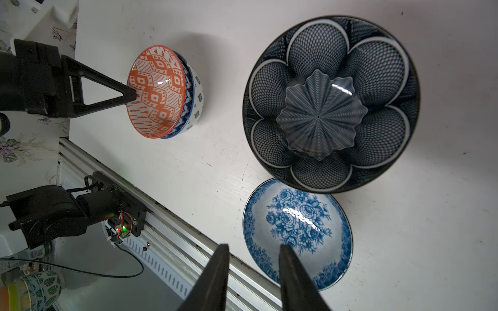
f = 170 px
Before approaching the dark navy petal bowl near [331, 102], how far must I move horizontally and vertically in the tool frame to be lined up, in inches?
3 in right, then 2 in up
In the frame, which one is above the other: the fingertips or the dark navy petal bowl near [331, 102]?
the dark navy petal bowl near [331, 102]
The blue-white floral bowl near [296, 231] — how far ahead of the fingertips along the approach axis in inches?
4 in
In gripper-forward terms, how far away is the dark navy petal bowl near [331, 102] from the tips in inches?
4 in
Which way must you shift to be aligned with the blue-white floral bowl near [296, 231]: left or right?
right
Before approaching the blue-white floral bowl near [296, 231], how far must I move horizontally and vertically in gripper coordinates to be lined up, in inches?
2 in right, then 4 in down
